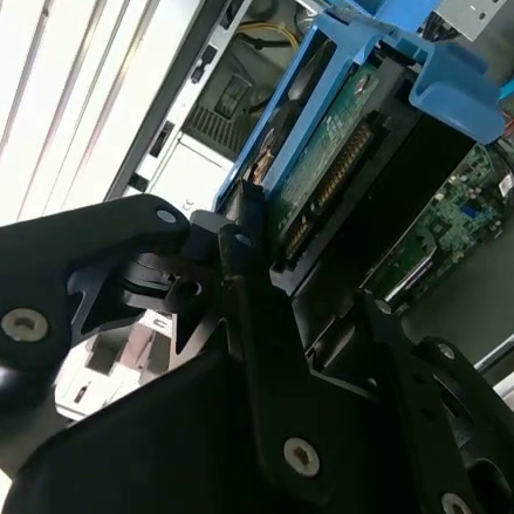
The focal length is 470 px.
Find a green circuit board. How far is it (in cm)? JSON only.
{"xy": [343, 117], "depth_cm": 12.6}
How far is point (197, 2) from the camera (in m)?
0.257
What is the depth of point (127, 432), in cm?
6.3
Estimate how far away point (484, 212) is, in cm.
48.6
